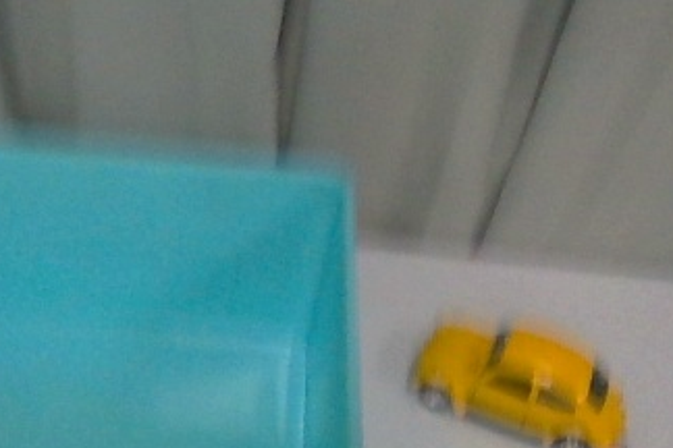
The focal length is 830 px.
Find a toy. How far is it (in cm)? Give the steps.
Location: (514, 378)
Endpoints: (425, 347), (623, 423)
Size in the image = sqrt((623 - 425)**2 + (423 - 347)**2) = 212 px
Physical size ~ 9.9 cm
Distance = focal length * physical size / size in the image = 830 * 9.9 / 212 = 38.8 cm
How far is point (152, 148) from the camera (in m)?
0.46
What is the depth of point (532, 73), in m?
0.42
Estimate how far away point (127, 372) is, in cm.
40.9
